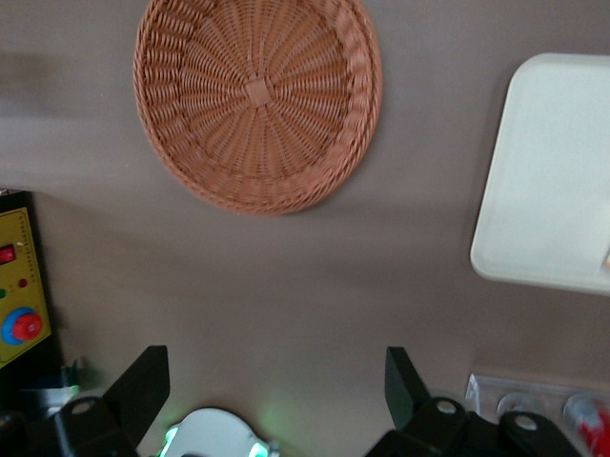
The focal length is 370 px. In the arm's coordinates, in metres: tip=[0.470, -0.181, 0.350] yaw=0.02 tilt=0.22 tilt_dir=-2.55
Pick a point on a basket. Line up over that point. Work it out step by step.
Basket: pixel (256, 100)
Going straight down, the gripper lands at: (344, 200)
Error right in the image ≈ -0.111 m
Error up in the image ≈ 0.127 m
Image right, in the arm's axes = (cos(yaw), sin(yaw)) = (cos(0.02), sin(0.02)) = (1.000, 0.020)
Image up, in the arm's axes = (-sin(yaw), cos(yaw)) = (-0.020, 1.000)
Move = error right * image right + error up * image up = -0.111 * (1.000, 0.020) + 0.127 * (-0.020, 1.000) = (-0.114, 0.125) m
New position = tip + move = (0.470, -0.181) + (-0.114, 0.125) = (0.356, -0.056) m
Distance to move = sqrt((-0.114)^2 + 0.125^2) = 0.169 m
Already lined up (within 0.02 m)? 0.169 >= 0.02, so no
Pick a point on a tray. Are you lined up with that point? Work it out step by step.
Tray: pixel (547, 180)
Going straight down, the gripper lands at: (344, 200)
Error right in the image ≈ 0.243 m
Error up in the image ≈ 0.030 m
Image right, in the arm's axes = (cos(yaw), sin(yaw)) = (cos(0.02), sin(0.02)) = (1.000, 0.020)
Image up, in the arm's axes = (-sin(yaw), cos(yaw)) = (-0.020, 1.000)
Move = error right * image right + error up * image up = 0.243 * (1.000, 0.020) + 0.030 * (-0.020, 1.000) = (0.242, 0.035) m
New position = tip + move = (0.470, -0.181) + (0.242, 0.035) = (0.712, -0.146) m
Distance to move = sqrt(0.242^2 + 0.035^2) = 0.245 m
Lined up (within 0.02 m)? 0.245 >= 0.02, so no
